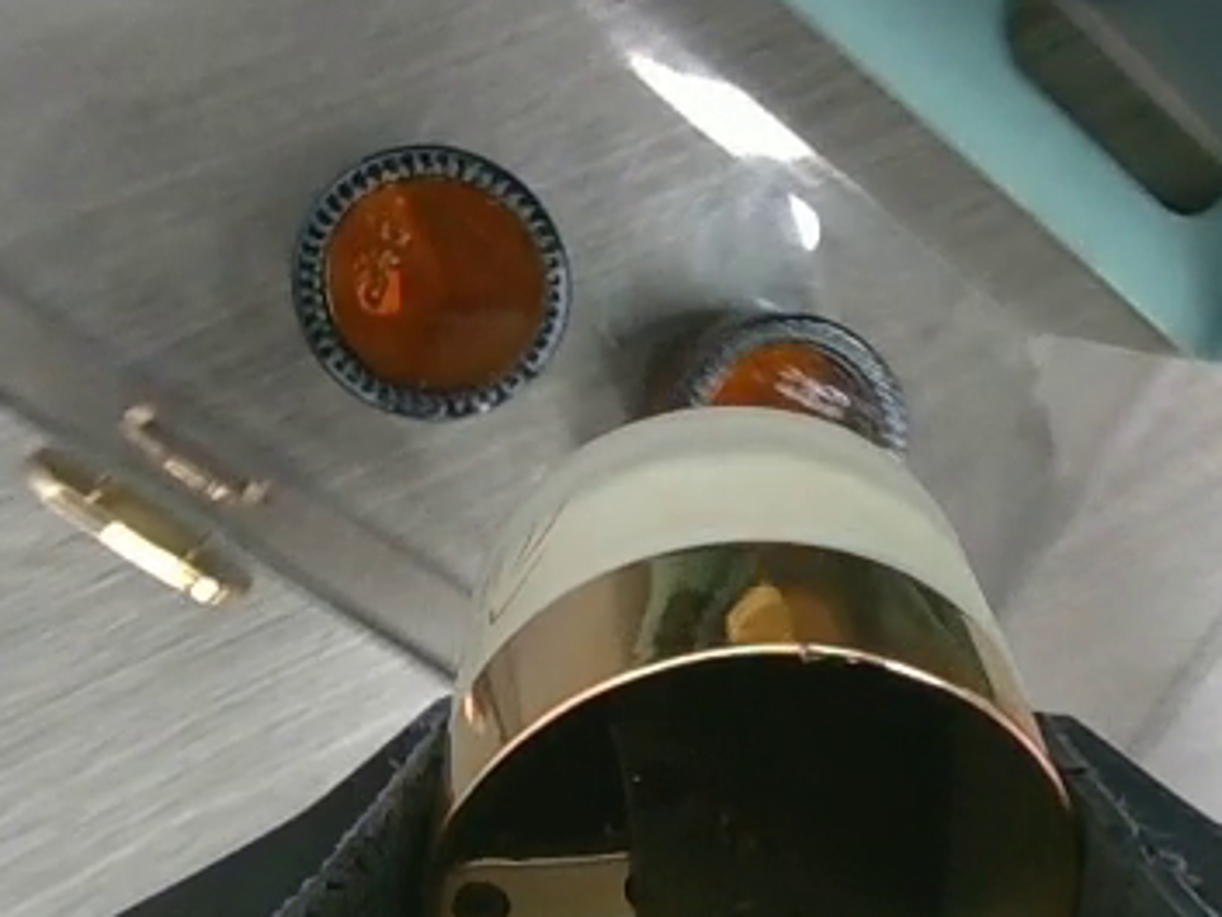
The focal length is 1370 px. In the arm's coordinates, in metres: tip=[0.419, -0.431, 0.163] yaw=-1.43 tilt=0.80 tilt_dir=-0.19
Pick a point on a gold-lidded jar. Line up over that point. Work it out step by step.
Gold-lidded jar: at (758, 845)
Spot straight below the gripper: (764, 733)
Error right in the picture ≈ -0.012 m
Error up in the picture ≈ 0.001 m
Picture right, in the arm's axes = (cos(yaw), sin(yaw)) = (cos(-1.43), sin(-1.43)) = (0.140, -0.990)
Picture up, in the arm's axes = (-sin(yaw), cos(yaw)) = (0.990, 0.140)
Move = error right × picture right + error up × picture up = -0.012 × (0.140, -0.990) + 0.001 × (0.990, 0.140) = (-0.001, 0.012) m
Target = tip + move = (0.419, -0.431) + (-0.001, 0.012) = (0.418, -0.419) m
Length of the move = √((-0.001)² + 0.012²) = 0.012 m
Lined up before the move (within 0.02 m)? 0.012 < 0.02, so yes
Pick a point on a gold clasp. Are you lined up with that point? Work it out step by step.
Gold clasp: at (140, 519)
Spot straight below the gripper: (764, 733)
Error right in the picture ≈ -0.073 m
Error up in the picture ≈ 0.016 m
Picture right, in the arm's axes = (cos(yaw), sin(yaw)) = (cos(-1.43), sin(-1.43)) = (0.140, -0.990)
Picture up, in the arm's axes = (-sin(yaw), cos(yaw)) = (0.990, 0.140)
Move = error right × picture right + error up × picture up = -0.073 × (0.140, -0.990) + 0.016 × (0.990, 0.140) = (0.006, 0.075) m
Target = tip + move = (0.419, -0.431) + (0.006, 0.075) = (0.425, -0.356) m
Length of the move = √(0.006² + 0.075²) = 0.075 m
Lined up (within 0.02 m)? 0.075 ≥ 0.02, so no
